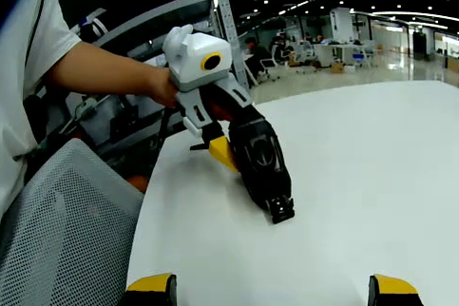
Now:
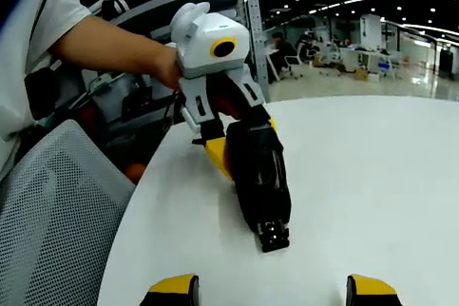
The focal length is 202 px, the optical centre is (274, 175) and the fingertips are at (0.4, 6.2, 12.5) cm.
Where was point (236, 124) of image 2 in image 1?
[234, 122]
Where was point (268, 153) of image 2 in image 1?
[267, 139]
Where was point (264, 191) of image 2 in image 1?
[267, 173]
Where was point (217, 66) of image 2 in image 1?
[207, 78]
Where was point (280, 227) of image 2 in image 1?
[285, 200]
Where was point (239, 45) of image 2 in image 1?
[224, 57]
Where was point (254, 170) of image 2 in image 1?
[257, 153]
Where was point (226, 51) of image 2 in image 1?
[214, 64]
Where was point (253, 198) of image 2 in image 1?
[258, 180]
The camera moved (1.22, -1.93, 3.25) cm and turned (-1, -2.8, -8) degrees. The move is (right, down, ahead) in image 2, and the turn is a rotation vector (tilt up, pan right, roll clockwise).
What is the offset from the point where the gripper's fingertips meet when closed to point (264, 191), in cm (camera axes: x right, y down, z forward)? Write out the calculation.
In image 1: (267, 173)
Lens distortion: small
Without the rotation = (267, 173) rotated by (1, 2.8, 8) degrees = (277, 169)
Shift in y = 169 - 191 = -22 px
Pixels from centre = 169 - 175 = -6 px
Depth = (focal length × move down - pixels from centre × move ahead) / shift = (202 × (-1.93) - (-6) × 3.25) / (-22) = (-389.86 - (-19.5)) / (-22) = -370.36 / (-22) = 16.8 cm
Right of the camera = (x - centre x) × depth / focal length = (264 - 274) × 16.8 / 202 = -0.8 cm
Down from the camera = (y - centre y) × depth / focal length = (191 - 175) × 16.8 / 202 = 1.3 cm
Offset = (right, down, depth) - fingertips = (-0.8, 1.3, 16.8) - (0.4, 6.2, 12.5) = (-1.2, -4.9, 4.3) cm
Between the fingers? no
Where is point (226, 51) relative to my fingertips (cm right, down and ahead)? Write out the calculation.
In image 1: (214, 64)
Lens distortion: too large to triangulate
Depth by eye ≈ 18.4 cm
Right of the camera ≈ -5.2 cm
Down from the camera ≈ -13.4 cm
Offset = (right, down, depth) - fingertips = (-5.2, -13.4, 18.4) - (0.4, 6.2, 12.5) = (-5.6, -19.6, 5.9) cm
Between the fingers? no
